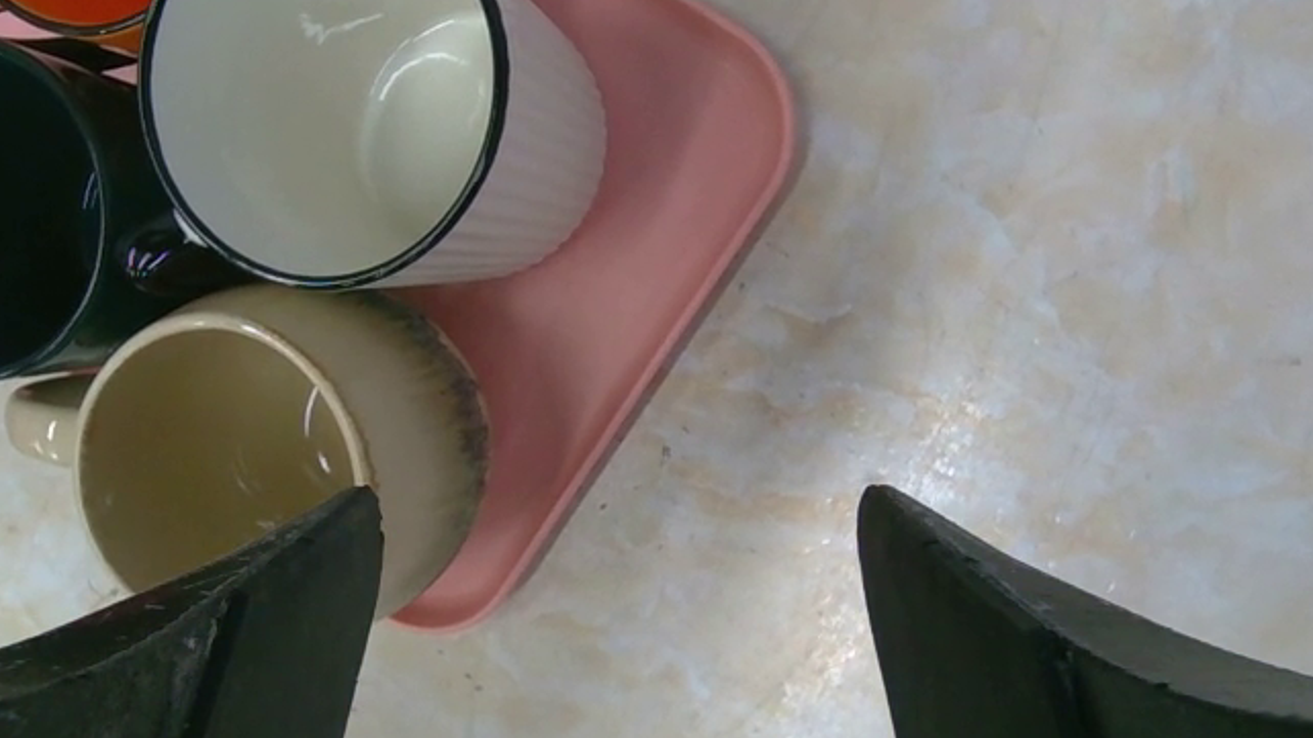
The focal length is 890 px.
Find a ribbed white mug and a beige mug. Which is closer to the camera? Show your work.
Ribbed white mug: pixel (373, 113), depth ≈ 29.0 cm
Beige mug: pixel (283, 397), depth ≈ 26.0 cm
Compare the depths: 26.0 < 29.0
Closer: beige mug
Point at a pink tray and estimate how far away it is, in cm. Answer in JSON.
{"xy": [567, 332], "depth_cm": 28.7}
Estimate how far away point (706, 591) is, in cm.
28.9
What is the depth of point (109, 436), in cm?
22.7
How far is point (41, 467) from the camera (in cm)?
33.7
